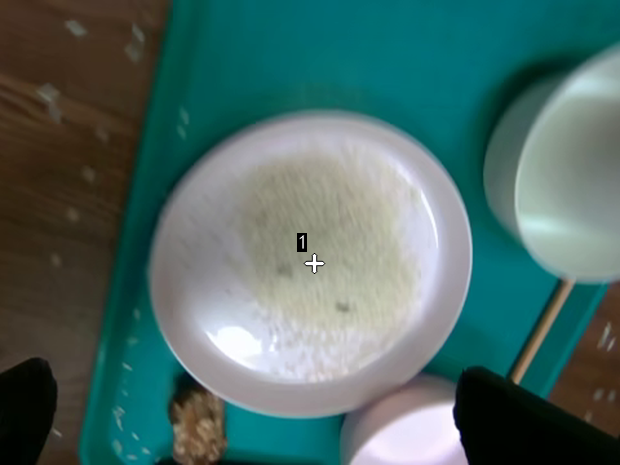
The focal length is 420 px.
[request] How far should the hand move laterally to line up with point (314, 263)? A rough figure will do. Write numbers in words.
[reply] Right by thirty-four millimetres
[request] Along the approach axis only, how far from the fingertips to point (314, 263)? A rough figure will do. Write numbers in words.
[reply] One hundred forty-three millimetres
